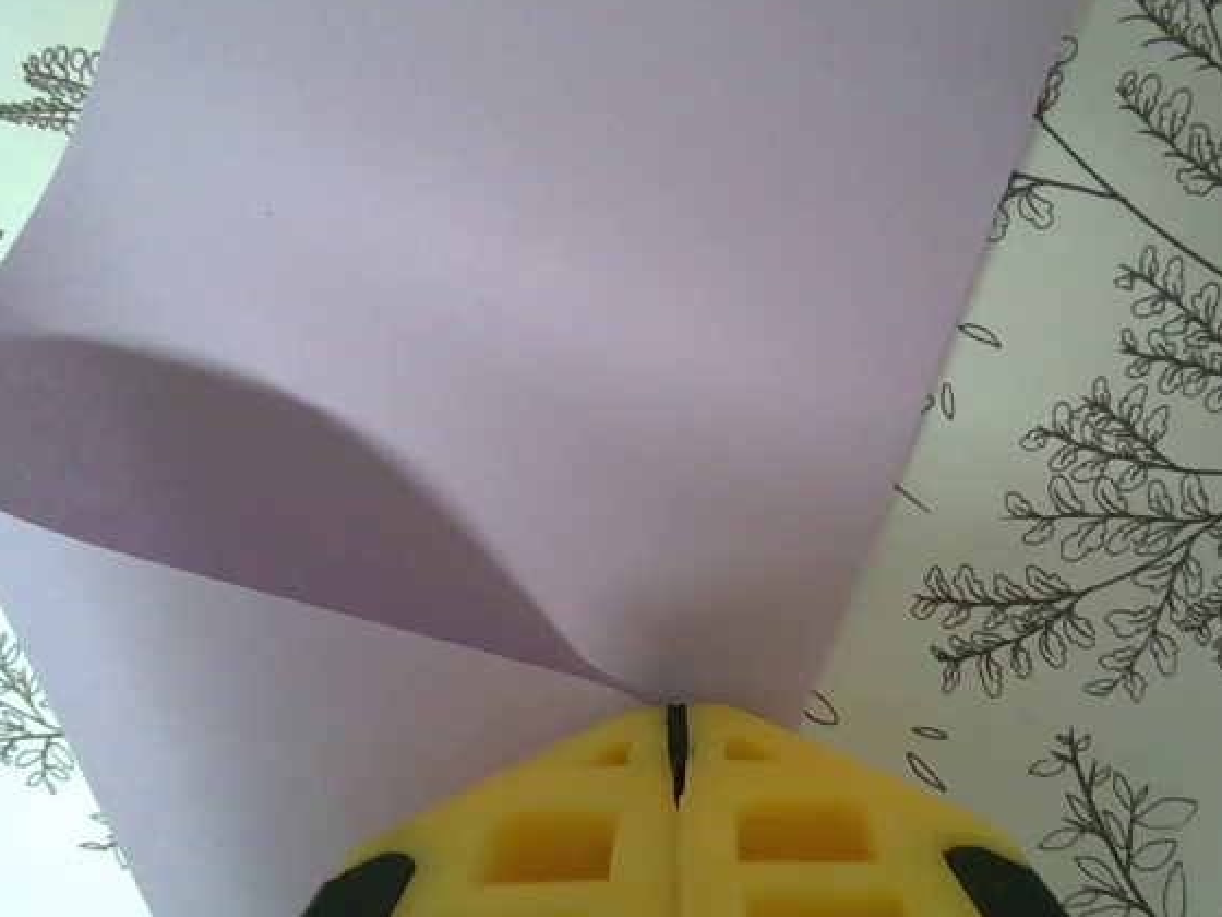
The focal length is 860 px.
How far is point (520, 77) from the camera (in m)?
0.093
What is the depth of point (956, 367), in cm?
9.3
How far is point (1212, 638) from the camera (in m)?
0.094
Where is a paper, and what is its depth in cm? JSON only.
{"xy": [550, 232], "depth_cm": 9.4}
